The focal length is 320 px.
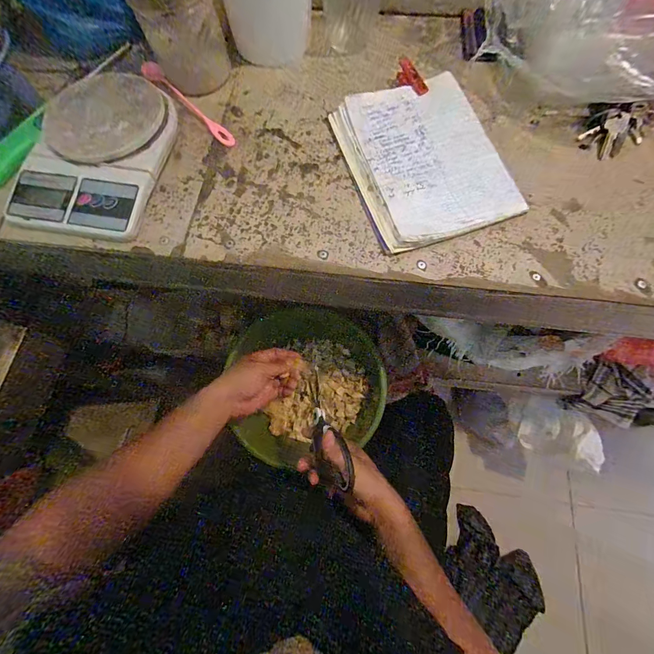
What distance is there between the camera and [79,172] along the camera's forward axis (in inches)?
13.92

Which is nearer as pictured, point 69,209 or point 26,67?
point 69,209

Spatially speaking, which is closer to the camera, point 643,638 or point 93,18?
point 93,18

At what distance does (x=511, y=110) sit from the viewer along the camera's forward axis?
15.87 inches

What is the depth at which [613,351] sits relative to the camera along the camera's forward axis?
65.3 cm

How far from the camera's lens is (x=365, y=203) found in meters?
0.364

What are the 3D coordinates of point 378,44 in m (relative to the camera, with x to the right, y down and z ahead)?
(0.072, -0.393, 0.447)

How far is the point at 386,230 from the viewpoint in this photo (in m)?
0.346

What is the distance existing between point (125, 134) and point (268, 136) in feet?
0.525

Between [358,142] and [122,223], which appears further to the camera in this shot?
[358,142]

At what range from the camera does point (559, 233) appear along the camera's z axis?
0.344 meters

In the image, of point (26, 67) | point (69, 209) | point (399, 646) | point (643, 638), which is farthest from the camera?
point (643, 638)

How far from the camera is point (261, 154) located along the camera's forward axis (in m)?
0.390

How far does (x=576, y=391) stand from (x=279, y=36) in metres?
0.854

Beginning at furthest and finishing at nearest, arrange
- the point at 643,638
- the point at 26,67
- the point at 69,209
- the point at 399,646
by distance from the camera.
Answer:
the point at 643,638 > the point at 26,67 > the point at 69,209 > the point at 399,646

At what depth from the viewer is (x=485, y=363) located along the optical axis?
1.757 feet

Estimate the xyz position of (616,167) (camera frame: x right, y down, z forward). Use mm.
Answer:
(336, -185, 373)

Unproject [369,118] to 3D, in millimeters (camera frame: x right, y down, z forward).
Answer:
(51, -251, 385)

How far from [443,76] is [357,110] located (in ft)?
0.394

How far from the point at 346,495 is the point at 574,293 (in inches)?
14.00

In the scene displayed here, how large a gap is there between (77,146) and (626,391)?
1.005 metres

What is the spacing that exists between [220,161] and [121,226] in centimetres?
13.7

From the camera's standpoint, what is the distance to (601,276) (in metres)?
0.325
